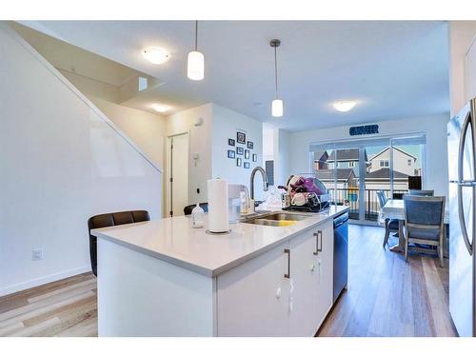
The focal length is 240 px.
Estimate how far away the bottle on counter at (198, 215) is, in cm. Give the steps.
Edge pixels: (197, 203), (198, 228)
Real span ≈ 16.4 cm
Apparent span = sqrt((198 - 197)^2 + (228 - 203)^2) = 25 px
Distance from the camera = focal length * real span / apparent span = 240 * 16.4 / 25 = 157.4 cm
